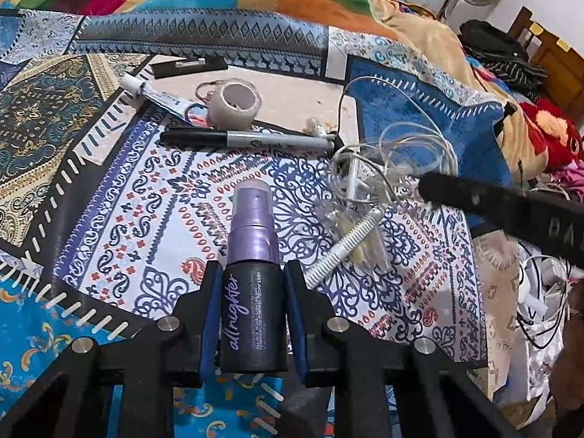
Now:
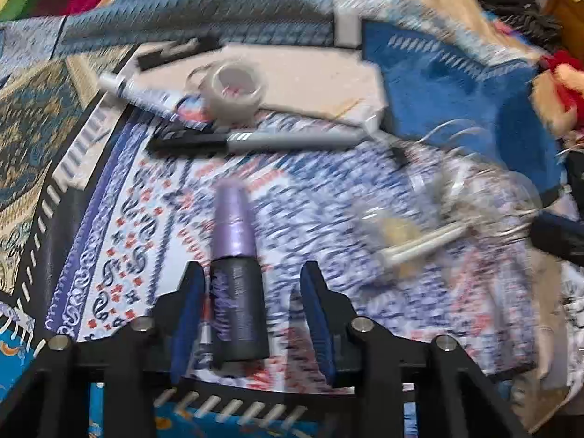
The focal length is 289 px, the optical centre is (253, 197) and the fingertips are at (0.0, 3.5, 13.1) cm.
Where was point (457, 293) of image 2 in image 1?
[409, 287]
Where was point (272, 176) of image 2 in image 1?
[258, 176]
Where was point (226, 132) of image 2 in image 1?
[225, 137]
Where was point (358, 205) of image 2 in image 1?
[326, 206]
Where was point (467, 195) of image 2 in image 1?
[423, 210]
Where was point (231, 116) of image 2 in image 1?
[230, 125]
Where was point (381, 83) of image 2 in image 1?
[358, 113]
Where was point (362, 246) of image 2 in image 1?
[326, 237]
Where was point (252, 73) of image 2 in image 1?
[252, 92]
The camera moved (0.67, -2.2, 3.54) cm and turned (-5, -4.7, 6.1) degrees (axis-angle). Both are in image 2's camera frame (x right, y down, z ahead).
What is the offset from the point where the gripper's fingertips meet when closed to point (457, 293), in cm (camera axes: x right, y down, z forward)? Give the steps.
Match in image 1: (409, 287)
Lens distortion: too large to triangulate
Depth by eye ≈ 13.3 cm
Right of the camera ≈ 12.1 cm
Down from the camera ≈ 5.7 cm
From the fingertips = (right, down, depth) - fingertips = (12.1, 5.7, 13.3) - (0.0, 3.5, 13.1) = (12.1, 2.2, 0.2) cm
If I closed now, would that point be between the fingertips? no
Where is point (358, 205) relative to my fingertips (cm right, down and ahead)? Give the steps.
Match in image 1: (326, 206)
Lens distortion: small
Without the rotation = (326, 206) rotated by (5, 4.7, -6.1) degrees = (351, 171)
Shift in y = 171 - 205 = -34 px
Pixels from centre = 171 - 197 = -26 px
Depth = (focal length × move down - pixels from centre × move ahead) / shift = (289 × (-2.2) - (-26) × 3.54) / (-34) = (-635.8 - (-92.04)) / (-34) = -543.76 / (-34) = 16.0 cm
Right of the camera ≈ 6.1 cm
Down from the camera ≈ 0.5 cm
From the fingertips = (right, down, depth) - fingertips = (6.1, 0.5, 16.0) - (0.0, 3.5, 13.1) = (6.1, -3.0, 2.9) cm
If I closed now, would that point be between the fingertips? no
